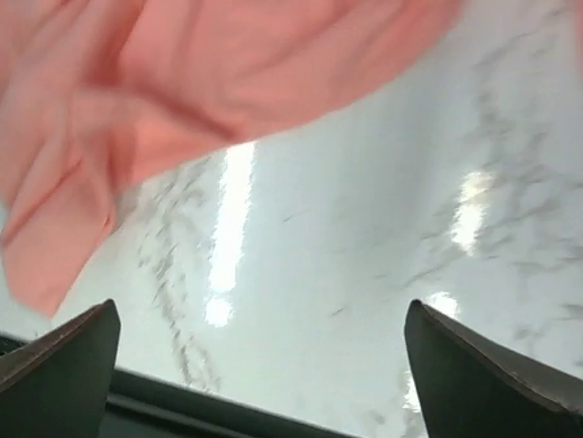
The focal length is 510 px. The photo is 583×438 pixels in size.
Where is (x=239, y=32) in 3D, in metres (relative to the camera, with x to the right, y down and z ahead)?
(-0.028, -0.100, 0.278)

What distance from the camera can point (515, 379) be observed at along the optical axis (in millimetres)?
89

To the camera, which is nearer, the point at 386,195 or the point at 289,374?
the point at 386,195

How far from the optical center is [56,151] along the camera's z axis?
0.287m

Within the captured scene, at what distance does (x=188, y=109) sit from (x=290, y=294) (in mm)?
120

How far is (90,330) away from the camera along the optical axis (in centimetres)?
12.3

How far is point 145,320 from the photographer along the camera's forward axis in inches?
12.71

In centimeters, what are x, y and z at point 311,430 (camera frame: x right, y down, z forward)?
(1.3, 13.4, 31.7)

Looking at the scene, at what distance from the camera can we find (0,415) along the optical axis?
8.0cm

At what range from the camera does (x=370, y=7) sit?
10.32 inches

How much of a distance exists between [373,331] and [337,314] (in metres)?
0.022

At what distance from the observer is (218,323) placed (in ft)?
1.028

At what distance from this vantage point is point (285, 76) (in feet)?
0.907

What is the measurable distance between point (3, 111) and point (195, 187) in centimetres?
11.8

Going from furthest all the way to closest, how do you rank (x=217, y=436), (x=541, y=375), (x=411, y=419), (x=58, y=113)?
(x=217, y=436) → (x=411, y=419) → (x=58, y=113) → (x=541, y=375)

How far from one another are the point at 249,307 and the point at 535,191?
0.556ft

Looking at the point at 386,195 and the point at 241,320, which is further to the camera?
the point at 241,320

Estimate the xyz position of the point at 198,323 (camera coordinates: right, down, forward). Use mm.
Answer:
(-59, 66, 316)

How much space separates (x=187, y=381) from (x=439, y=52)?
244 millimetres

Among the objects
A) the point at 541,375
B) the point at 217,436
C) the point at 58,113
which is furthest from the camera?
the point at 217,436

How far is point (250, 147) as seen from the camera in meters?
0.289

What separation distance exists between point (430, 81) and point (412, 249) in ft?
0.287

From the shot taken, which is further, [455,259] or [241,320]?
[241,320]
